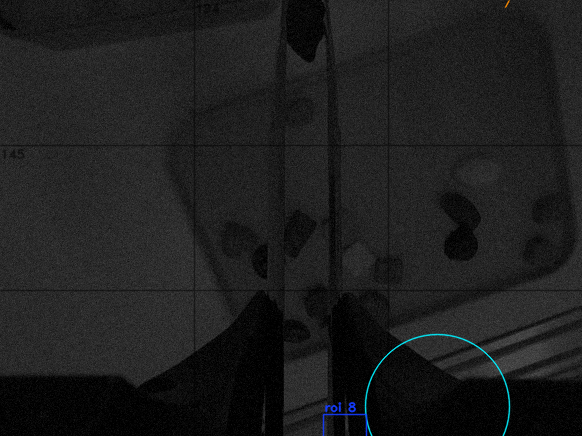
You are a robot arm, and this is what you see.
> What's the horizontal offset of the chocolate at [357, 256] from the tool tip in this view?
4 centimeters to the right, approximately.
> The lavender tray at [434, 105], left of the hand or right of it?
Easy: right.
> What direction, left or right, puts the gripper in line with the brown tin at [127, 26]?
Easy: left.
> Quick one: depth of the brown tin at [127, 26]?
That's 28 centimeters.
